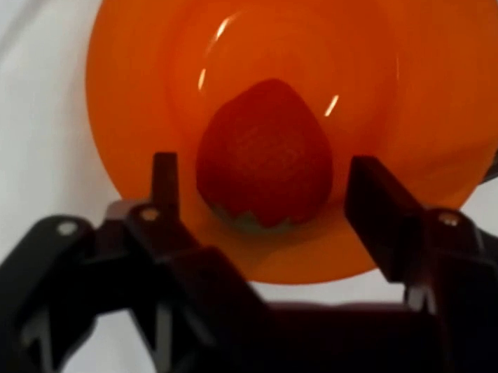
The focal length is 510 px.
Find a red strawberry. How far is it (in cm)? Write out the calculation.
Location: (263, 156)
Opposite edges: (225, 104), (300, 222)
Apparent span = sqrt((300 - 225)^2 + (222 - 104)^2) = 140 px
True span ≈ 4.6 cm
Distance = focal length * true span / apparent span = 510 * 4.6 / 140 = 16.8 cm
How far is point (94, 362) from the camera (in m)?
0.22
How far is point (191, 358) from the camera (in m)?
0.08
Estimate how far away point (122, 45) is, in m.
0.17
